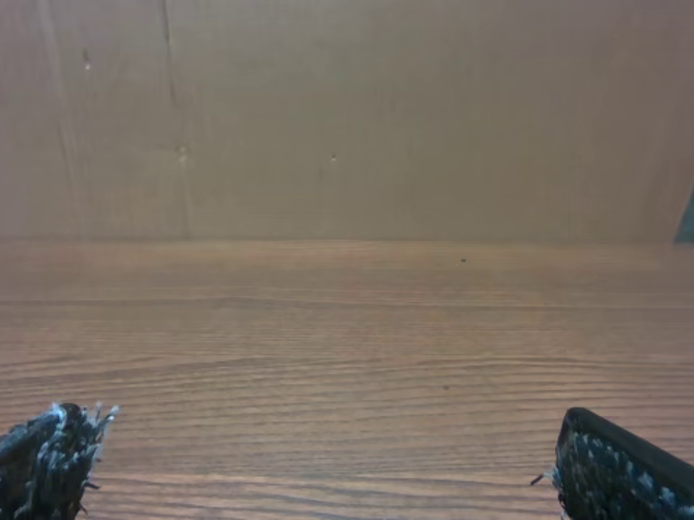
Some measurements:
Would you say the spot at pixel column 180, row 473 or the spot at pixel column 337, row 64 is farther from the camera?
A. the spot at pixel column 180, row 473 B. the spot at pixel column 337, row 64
B
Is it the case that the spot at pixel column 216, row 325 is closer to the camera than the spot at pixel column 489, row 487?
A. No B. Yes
A
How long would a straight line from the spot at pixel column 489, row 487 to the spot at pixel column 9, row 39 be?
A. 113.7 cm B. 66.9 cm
B
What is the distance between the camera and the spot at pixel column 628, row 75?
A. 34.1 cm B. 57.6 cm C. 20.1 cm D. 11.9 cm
B
